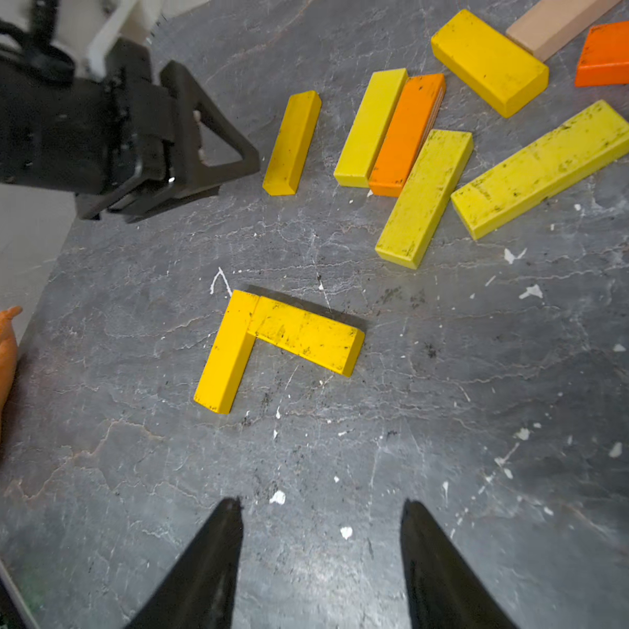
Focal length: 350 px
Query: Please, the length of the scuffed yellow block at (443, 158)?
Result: About 0.095 meters.
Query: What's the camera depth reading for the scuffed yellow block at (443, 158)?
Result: About 0.240 meters.
